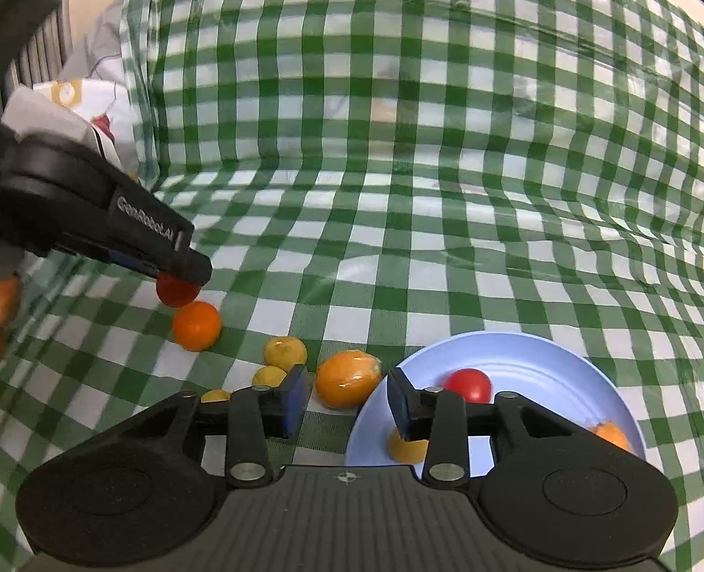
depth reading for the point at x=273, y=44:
343 millimetres
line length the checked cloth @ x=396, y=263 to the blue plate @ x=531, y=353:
139 millimetres
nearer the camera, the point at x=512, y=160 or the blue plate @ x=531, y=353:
the blue plate @ x=531, y=353
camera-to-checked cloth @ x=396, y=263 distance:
294 millimetres
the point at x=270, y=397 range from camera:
96 millimetres
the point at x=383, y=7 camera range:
304 millimetres
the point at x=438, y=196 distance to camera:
378 millimetres
